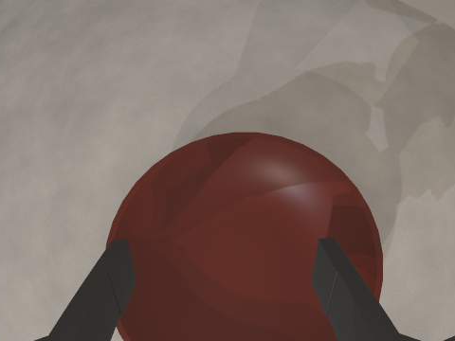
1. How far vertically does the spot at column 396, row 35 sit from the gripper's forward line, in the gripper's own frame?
Up by 110 mm
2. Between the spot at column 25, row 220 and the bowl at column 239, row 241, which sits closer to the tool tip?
The bowl at column 239, row 241
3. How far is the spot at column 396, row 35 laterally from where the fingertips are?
Right by 127 mm
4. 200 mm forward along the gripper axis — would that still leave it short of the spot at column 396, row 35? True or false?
False
